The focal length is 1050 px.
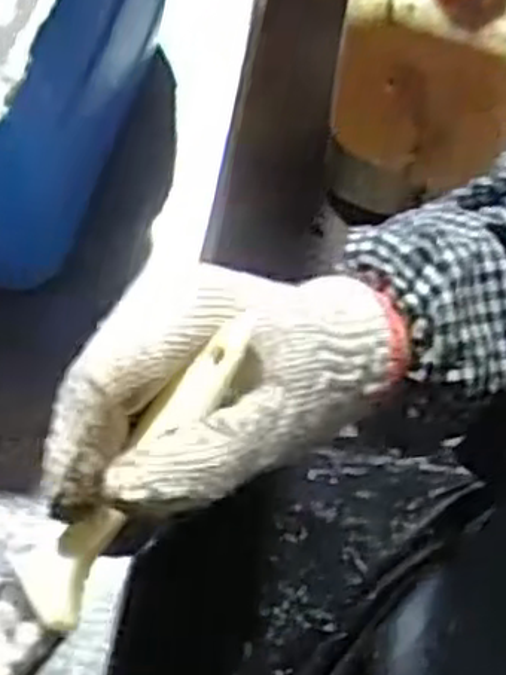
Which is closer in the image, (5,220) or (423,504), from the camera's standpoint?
(5,220)

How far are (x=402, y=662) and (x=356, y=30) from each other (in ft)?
2.621

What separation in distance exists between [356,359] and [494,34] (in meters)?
0.769

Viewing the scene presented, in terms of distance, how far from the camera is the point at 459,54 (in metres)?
1.088

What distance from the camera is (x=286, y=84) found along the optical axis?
1661 millimetres

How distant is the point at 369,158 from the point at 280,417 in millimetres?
998

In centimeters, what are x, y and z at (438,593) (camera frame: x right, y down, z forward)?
(7.0, 9.7, 39.2)

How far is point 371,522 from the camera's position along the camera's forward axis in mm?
631

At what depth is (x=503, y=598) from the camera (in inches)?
14.14

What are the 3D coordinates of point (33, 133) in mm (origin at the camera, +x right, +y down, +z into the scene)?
(-84, -78, 412)

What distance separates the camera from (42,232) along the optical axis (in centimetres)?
46.0

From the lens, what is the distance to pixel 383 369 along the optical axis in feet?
1.229

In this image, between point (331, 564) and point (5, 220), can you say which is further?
point (331, 564)

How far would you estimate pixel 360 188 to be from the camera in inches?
54.88

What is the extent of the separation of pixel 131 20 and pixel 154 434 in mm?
217

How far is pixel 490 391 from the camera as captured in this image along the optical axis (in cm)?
38.3

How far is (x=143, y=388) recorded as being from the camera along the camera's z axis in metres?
0.327

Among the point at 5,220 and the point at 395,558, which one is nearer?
the point at 5,220

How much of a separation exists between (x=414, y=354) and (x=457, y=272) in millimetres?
32

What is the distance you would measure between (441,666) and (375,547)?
0.252 meters

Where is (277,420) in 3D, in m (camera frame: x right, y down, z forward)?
(0.008, 0.027, 0.338)
